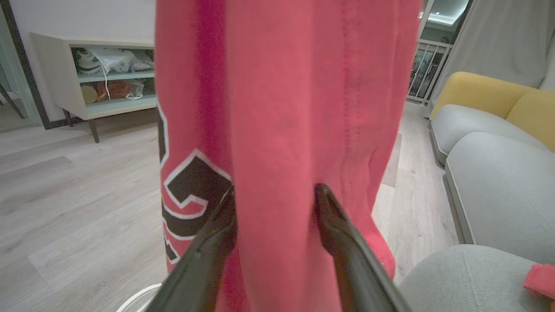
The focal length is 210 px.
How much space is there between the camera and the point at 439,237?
0.916 metres

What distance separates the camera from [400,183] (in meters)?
1.283

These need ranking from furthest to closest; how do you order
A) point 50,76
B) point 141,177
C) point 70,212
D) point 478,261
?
point 50,76
point 141,177
point 70,212
point 478,261

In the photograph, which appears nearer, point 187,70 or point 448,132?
point 187,70

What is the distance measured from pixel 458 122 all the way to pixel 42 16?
8.777 ft

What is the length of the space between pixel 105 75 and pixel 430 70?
12.639 feet

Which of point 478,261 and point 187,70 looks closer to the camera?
point 187,70

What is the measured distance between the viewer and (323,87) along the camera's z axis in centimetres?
9.8

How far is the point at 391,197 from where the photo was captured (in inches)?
44.78

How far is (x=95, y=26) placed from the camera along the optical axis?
1316 mm

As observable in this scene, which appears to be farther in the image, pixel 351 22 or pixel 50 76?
pixel 50 76

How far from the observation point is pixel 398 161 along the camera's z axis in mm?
1575

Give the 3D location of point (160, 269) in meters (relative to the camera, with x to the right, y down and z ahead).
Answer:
(-0.340, 0.330, 0.626)

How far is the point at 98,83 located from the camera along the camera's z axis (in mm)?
1236

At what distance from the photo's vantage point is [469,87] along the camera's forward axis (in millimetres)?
2163

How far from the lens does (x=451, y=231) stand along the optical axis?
3.167ft

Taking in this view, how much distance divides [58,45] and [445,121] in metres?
2.620

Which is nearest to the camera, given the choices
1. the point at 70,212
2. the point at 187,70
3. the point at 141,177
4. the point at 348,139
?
the point at 187,70

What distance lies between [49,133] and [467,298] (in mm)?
1910

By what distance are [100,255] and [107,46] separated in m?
1.173

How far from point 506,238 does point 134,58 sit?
1.870 m

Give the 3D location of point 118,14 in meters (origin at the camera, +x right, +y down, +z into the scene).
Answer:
(-1.060, -0.949, 1.403)

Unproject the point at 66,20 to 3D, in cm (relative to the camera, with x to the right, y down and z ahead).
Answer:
(-121.4, -79.0, 118.9)
